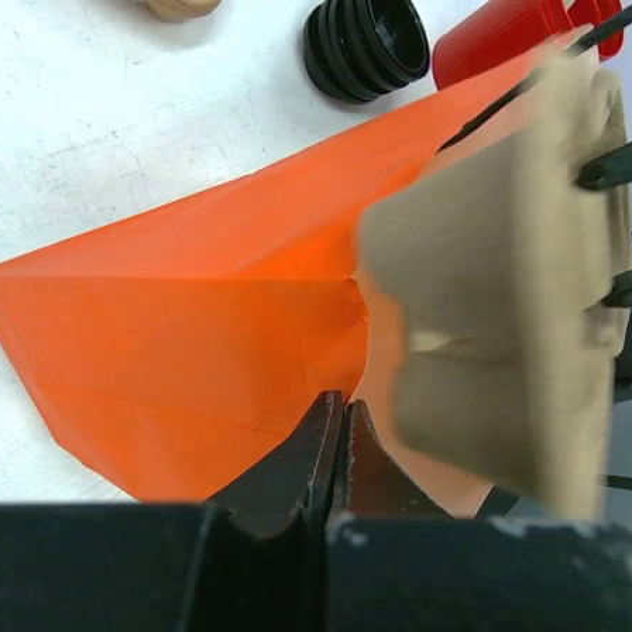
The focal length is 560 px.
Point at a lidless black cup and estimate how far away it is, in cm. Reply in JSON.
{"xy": [366, 45], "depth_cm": 44.0}
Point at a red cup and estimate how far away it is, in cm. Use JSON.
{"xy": [502, 28], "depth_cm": 50.6}
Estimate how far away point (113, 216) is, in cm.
37.9
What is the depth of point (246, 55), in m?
0.453
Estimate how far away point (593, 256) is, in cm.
17.0
